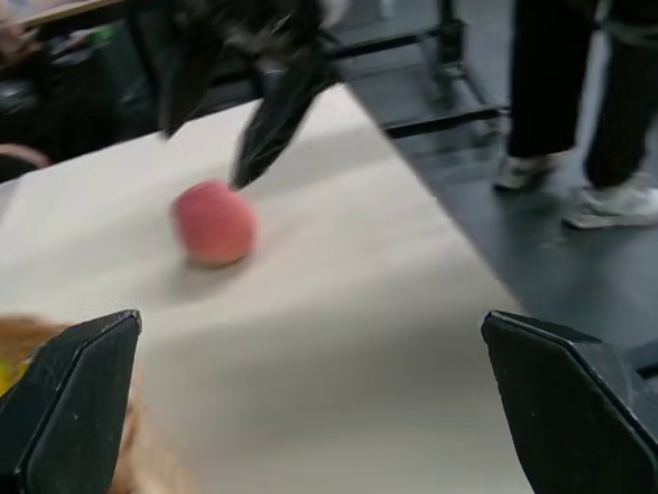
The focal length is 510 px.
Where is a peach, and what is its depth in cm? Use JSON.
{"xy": [214, 222], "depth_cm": 36.8}
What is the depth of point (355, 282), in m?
0.352
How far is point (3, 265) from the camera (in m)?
0.504
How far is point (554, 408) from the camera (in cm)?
8.0
